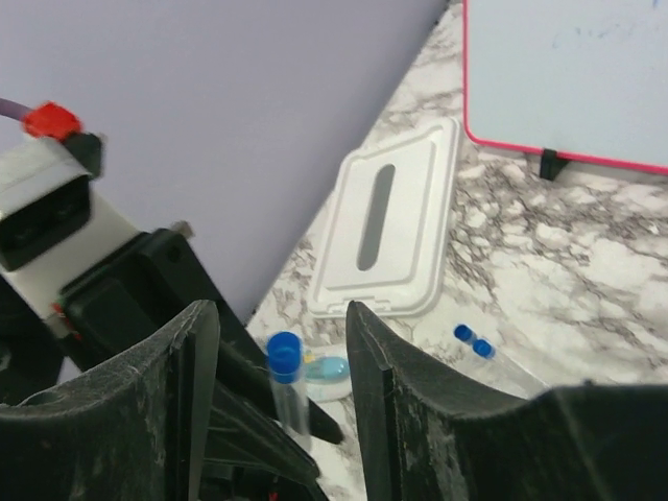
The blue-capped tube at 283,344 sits 0.8 in from the gripper's fingertips.
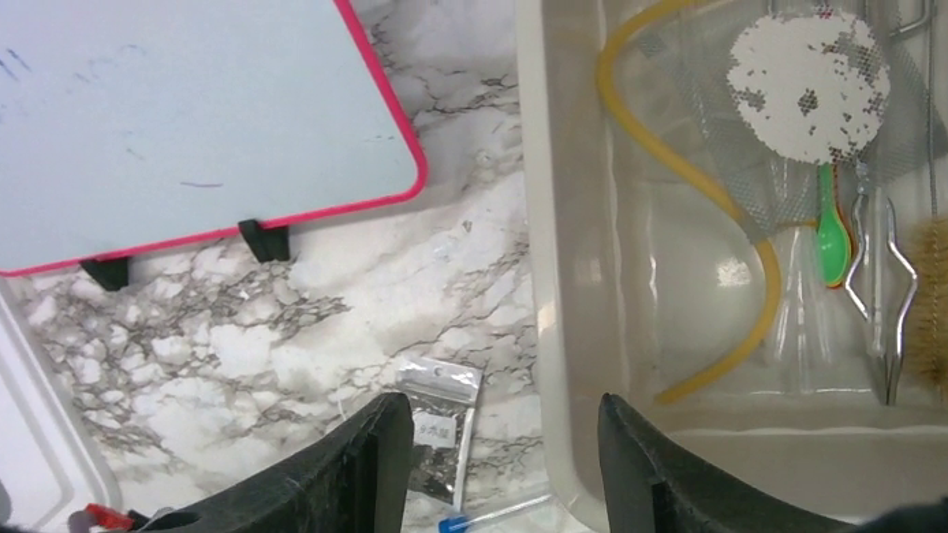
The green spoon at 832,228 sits 9.6 in from the gripper's fingertips.
